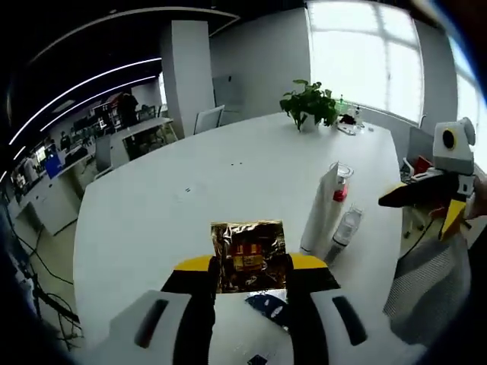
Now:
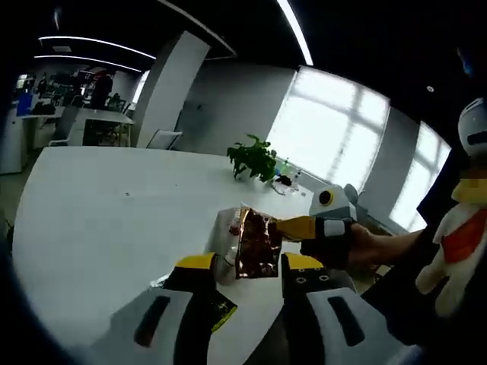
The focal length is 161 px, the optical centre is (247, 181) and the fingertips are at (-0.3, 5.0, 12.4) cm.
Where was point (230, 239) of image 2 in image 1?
[335, 209]
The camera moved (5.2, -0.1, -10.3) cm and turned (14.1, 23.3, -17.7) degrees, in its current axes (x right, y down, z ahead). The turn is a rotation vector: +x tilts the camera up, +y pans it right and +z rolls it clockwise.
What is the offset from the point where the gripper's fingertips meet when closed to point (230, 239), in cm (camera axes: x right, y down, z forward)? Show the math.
Same point in image 1: (335, 209)
Lens distortion: significant, but it mostly cancels in the depth
Corrected for the turn = (335, 209) rotated by (-14.1, -23.3, 17.7) degrees = (249, 262)
Parallax in y = 262 − 239 = 23 px
Pixels from centre = 262 − 181 = 81 px
Depth = (focal length × move down − pixels from centre × move ahead) ÷ parallax = (161 × (-0.1) − 81 × (-10.3)) ÷ 23 = (-16.1 − (-834.3)) ÷ 23 = 818.2 ÷ 23 = 35.6 cm
Right of the camera ≈ -3.8 cm
Down from the camera ≈ 13.5 cm
Offset = (right, down, depth) − fingertips = (-3.8, 13.5, 35.6) − (-0.3, 5.0, 12.4) = (-3.5, 8.5, 23.2) cm
Would closing now pinch that exact spot? no
